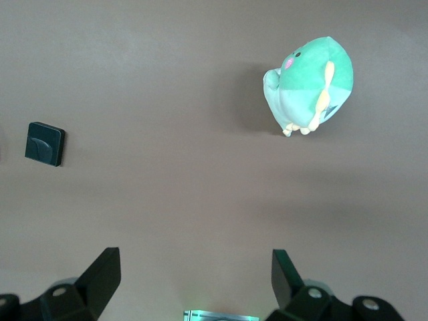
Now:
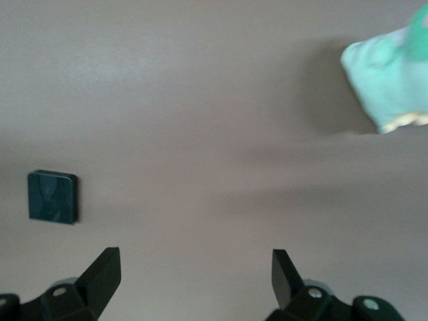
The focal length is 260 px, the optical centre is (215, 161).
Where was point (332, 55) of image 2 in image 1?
[257, 76]
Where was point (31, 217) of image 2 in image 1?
[26, 156]
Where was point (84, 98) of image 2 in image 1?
[79, 76]
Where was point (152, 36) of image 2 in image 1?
[134, 40]
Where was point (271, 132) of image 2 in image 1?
[208, 122]
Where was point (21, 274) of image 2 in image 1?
[11, 199]
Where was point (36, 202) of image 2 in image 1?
[32, 145]
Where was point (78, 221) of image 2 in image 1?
[61, 164]
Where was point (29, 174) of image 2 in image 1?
[30, 124]
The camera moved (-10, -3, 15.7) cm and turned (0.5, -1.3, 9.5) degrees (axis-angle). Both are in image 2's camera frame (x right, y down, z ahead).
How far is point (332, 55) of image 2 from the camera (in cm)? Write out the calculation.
Match in image 1: (257, 76)
Lens distortion: small
Corrected for the turn = (257, 76) rotated by (-0.5, 1.3, -9.5) degrees = (248, 72)
Shift in x = 248 - 332 = -84 px
Pixels from centre = 248 - 215 = 33 px
Depth = (focal length × move right - pixels from centre × move ahead) / shift = (260 × (-10) - 33 × 15.7) / (-84) = (-2600 - 518.1) / (-84) = -3118.1 / (-84) = 37.1 cm
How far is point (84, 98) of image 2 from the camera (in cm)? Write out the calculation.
Match in image 1: (79, 76)
Lens distortion: small
Corrected for the turn = (79, 76) rotated by (-0.5, 1.3, -9.5) degrees = (75, 102)
Shift in x = 75 - 84 = -9 px, too small to triangulate
Estimated depth ≈ 39.1 cm
